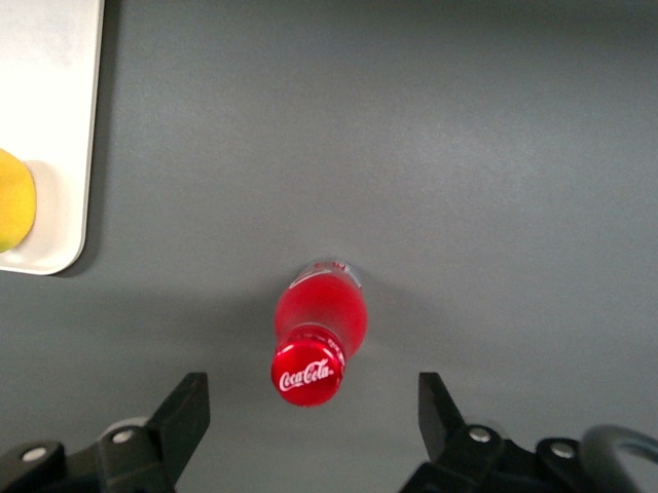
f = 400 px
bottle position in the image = (317, 335)
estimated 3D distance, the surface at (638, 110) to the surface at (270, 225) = 30.7 cm
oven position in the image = not in the image
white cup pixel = no white cup in this image
